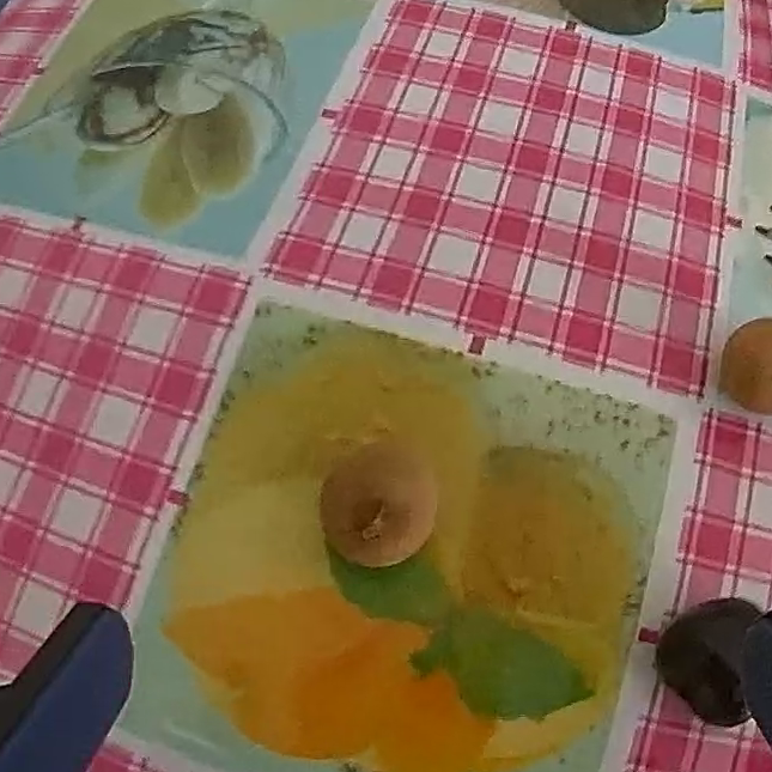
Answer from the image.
Discarding the one that sits higher in the picture, which of the brown kiwi-like fruit located at x=380, y=505 or the dark plum is kept?
=> the dark plum
Would the dark plum appear on the left or right if this photo were shown mirrored?
=> left
Which direction, left or right as seen in the image, should the brown kiwi-like fruit located at x=380, y=505 be nudged to get it farther from the dark plum?
=> left
